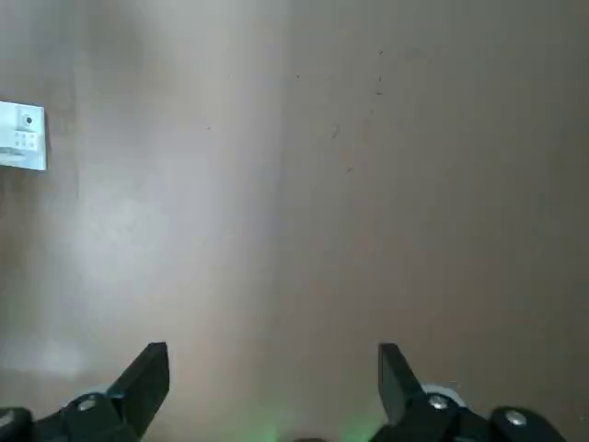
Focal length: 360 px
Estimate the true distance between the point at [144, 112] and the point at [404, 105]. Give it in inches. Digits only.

15.5

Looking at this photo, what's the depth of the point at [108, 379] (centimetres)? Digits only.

65.3

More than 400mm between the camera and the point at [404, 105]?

yes

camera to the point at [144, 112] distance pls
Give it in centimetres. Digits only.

54.7

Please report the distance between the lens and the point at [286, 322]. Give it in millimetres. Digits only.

609

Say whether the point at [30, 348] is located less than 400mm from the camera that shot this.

no

